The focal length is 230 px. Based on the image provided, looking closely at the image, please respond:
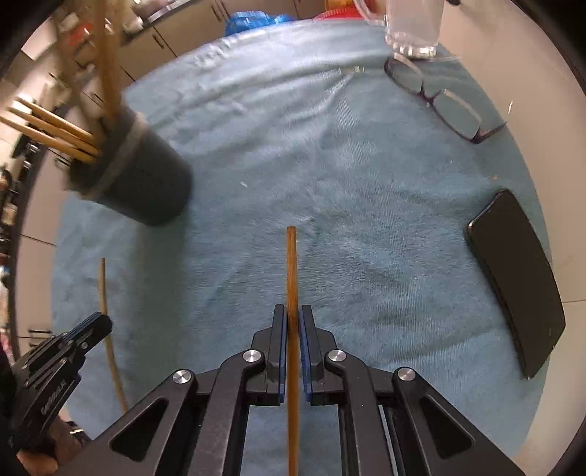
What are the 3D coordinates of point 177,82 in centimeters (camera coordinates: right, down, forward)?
(-17.3, -26.3, 24.0)

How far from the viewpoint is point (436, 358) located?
0.115 meters

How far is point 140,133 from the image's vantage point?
0.104 metres

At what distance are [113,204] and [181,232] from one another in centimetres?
6.4

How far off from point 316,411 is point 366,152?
0.630 feet

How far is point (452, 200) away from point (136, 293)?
0.278 metres

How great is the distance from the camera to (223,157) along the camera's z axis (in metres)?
0.180

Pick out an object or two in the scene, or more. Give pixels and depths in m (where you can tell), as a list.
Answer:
- black phone (519, 278)
- cup (146, 182): 0.128 m
- clear glass (414, 29)

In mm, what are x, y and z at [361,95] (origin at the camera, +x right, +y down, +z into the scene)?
(69, -149, 166)

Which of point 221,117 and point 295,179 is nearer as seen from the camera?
point 295,179

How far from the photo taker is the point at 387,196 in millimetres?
144

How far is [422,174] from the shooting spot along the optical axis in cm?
14.2

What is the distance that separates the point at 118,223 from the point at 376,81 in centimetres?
31.6

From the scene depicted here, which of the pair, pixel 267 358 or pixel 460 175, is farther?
pixel 460 175

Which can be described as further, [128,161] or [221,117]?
[221,117]

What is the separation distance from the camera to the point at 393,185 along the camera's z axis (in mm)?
145

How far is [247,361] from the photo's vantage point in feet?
0.241

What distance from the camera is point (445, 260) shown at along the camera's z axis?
5.00 inches
